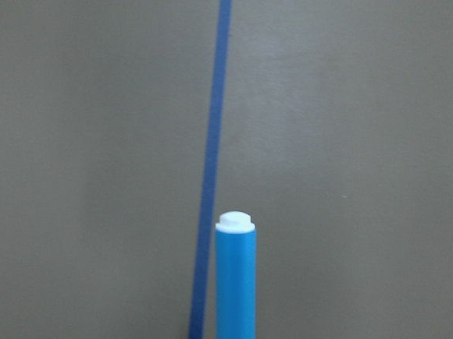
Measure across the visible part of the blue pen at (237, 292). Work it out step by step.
Actual size ~ 1.8 cm
Endpoints: (216, 292), (255, 292)
Size in the image = 255 - 216 = 39 px
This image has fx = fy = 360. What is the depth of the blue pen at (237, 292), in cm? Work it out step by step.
Distance = focal length * actual size / size in the image = 360 * 1.8 / 39 = 16.6 cm
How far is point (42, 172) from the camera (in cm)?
27.6
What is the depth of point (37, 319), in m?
0.252
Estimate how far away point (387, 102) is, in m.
0.283
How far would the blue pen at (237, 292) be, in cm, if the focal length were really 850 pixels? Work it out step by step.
Distance = focal length * actual size / size in the image = 850 * 1.8 / 39 = 39.2 cm
